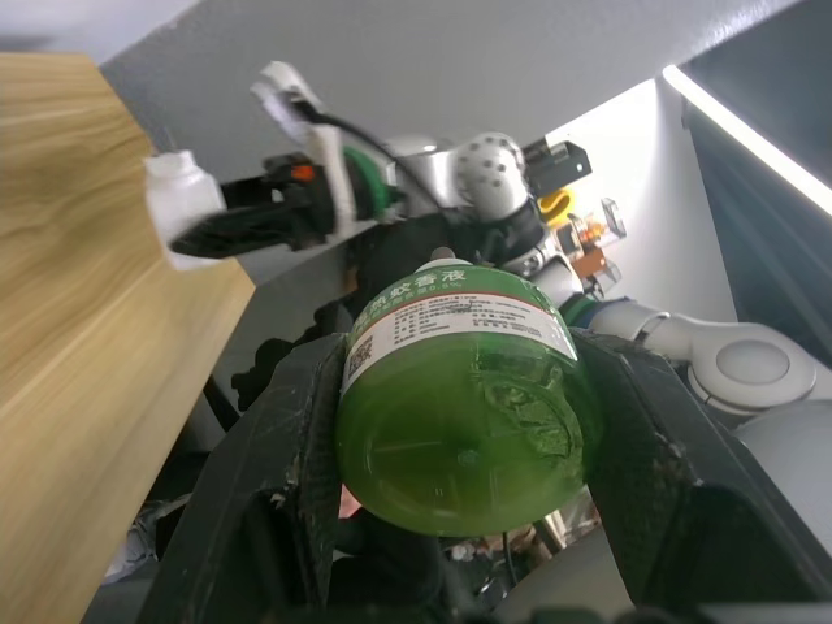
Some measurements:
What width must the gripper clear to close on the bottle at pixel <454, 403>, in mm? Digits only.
39
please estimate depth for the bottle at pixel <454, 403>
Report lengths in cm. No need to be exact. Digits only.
7
